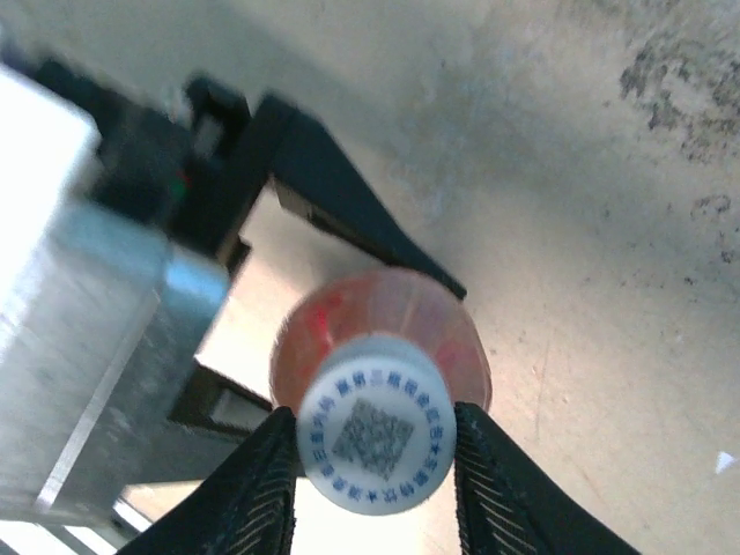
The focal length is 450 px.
**Question:** depth from camera for the white cap
A) 8.6 cm B) 13.1 cm
**Answer:** A

**Question:** How much is the width of the white cap?
A) 4.7 cm B) 3.0 cm
**Answer:** B

